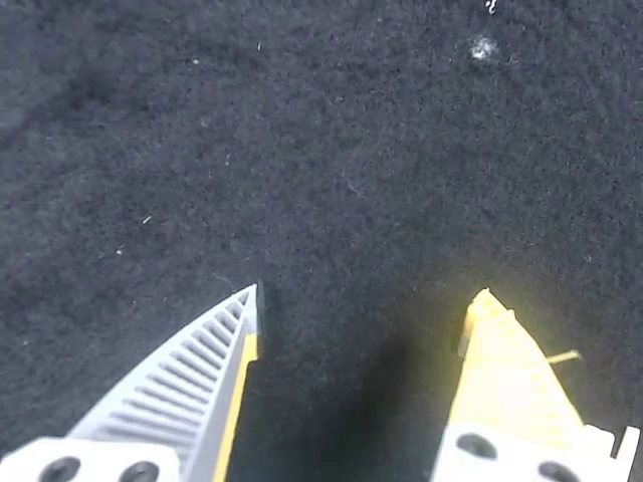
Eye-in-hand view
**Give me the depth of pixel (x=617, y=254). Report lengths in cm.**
18.2 centimetres

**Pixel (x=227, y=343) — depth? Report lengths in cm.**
10.7 centimetres

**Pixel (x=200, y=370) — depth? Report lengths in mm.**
96 millimetres

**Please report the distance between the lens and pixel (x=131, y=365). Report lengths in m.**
0.131 metres

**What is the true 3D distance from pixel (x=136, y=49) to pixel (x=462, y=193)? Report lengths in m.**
0.115 metres

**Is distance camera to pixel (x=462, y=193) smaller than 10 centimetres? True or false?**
false

